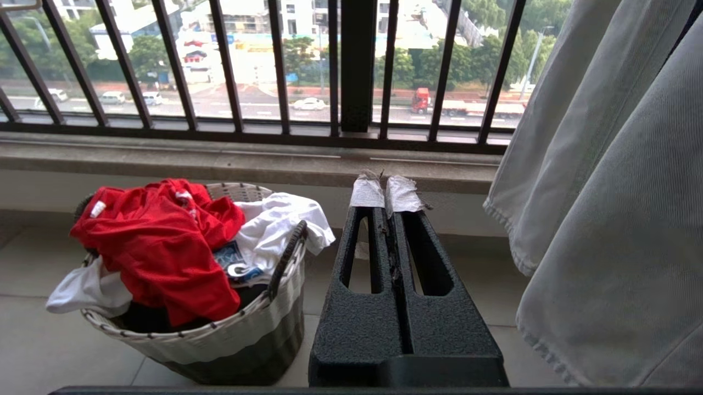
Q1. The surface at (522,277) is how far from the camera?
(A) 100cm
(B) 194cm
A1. (A) 100cm

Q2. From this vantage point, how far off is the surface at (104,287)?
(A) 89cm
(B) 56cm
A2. (B) 56cm

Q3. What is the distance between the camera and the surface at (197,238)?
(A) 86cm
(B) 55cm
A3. (B) 55cm

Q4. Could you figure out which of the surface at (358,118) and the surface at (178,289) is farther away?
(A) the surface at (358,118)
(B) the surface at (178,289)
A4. (A) the surface at (358,118)

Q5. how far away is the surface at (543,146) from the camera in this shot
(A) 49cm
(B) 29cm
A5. (A) 49cm

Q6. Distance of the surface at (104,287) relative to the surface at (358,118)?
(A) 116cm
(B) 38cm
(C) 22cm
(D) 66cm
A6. (D) 66cm

